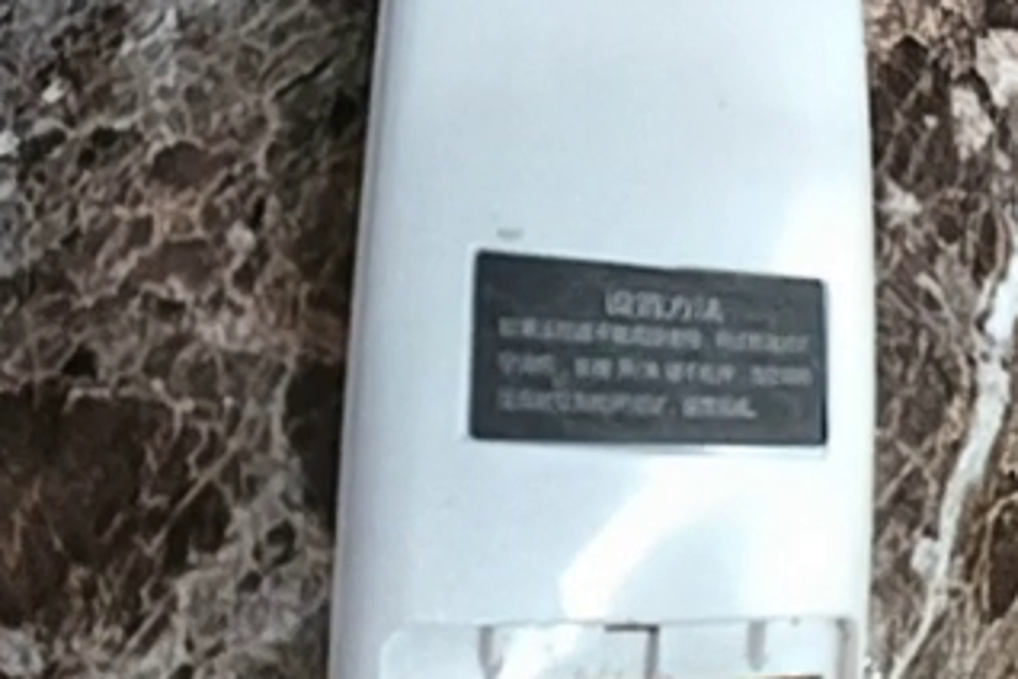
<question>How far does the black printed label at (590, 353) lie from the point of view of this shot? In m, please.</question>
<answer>0.099</answer>
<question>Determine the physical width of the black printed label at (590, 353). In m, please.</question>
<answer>0.016</answer>
